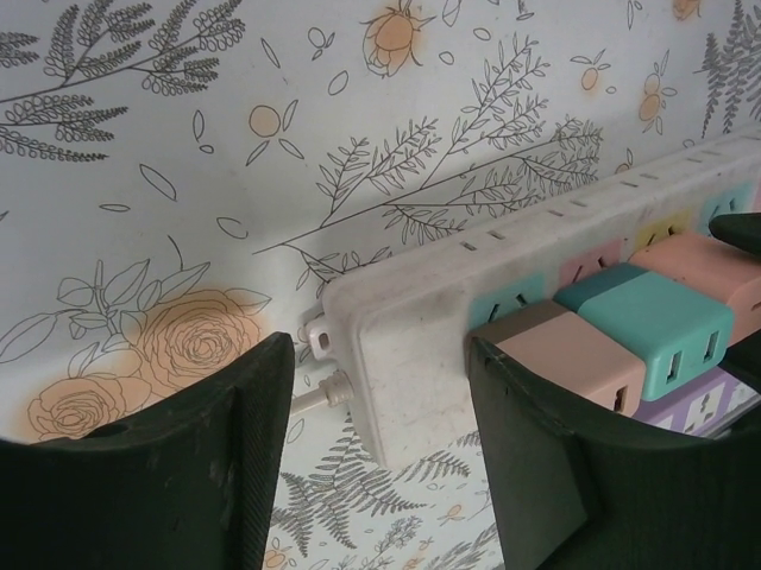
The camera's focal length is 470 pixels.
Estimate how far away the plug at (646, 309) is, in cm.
16.2
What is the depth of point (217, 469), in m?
0.082
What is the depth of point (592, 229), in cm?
17.7
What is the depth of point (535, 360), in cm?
14.8
